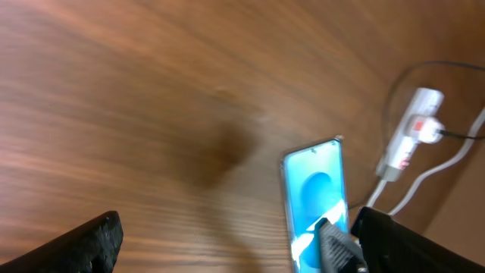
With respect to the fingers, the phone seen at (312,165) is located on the right.
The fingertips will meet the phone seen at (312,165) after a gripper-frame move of 6.3 cm to the right, 4.8 cm down and 11.7 cm forward.
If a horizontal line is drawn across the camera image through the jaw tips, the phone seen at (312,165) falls above it.
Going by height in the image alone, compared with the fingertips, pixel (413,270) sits lower.
